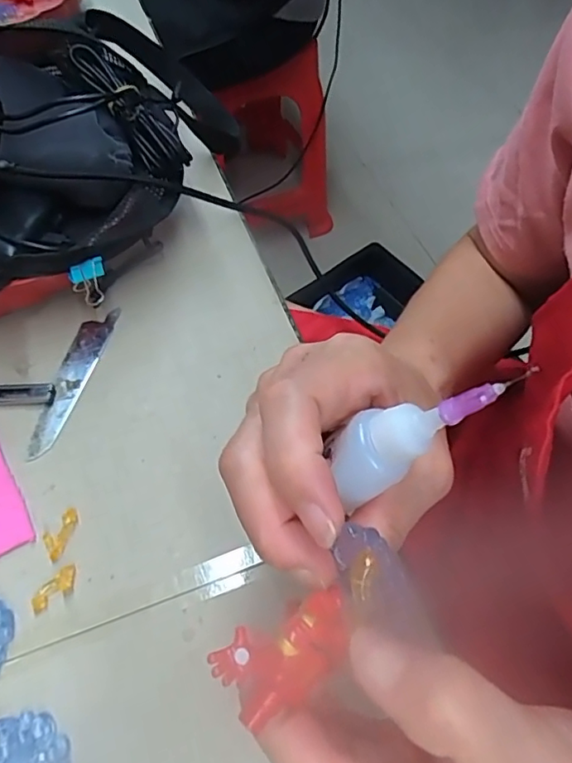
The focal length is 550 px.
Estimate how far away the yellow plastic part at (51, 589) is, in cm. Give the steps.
Edge pixels: (33, 611), (76, 569)
Physical size across the line of sight ≈ 2.9 cm
Size in pixels = sqrt((76 - 33)^2 + (611 - 569)^2) = 60 px
Depth = focal length * physical size / size in pixels = 550 * 2.9 / 60 = 26.6 cm
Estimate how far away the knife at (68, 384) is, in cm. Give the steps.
Edge pixels: (110, 311), (32, 460)
Physical size across the line of sight ≈ 10.2 cm
Size in pixels = sqrt((110 - 32)^2 + (460 - 311)^2) = 168 px
Depth = focal length * physical size / size in pixels = 550 * 10.2 / 168 = 33.4 cm
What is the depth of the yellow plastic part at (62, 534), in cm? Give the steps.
Edge pixels: (76, 509), (50, 561)
Physical size across the line of sight ≈ 2.9 cm
Size in pixels = sqrt((76 - 50)^2 + (561 - 509)^2) = 58 px
Depth = focal length * physical size / size in pixels = 550 * 2.9 / 58 = 27.5 cm
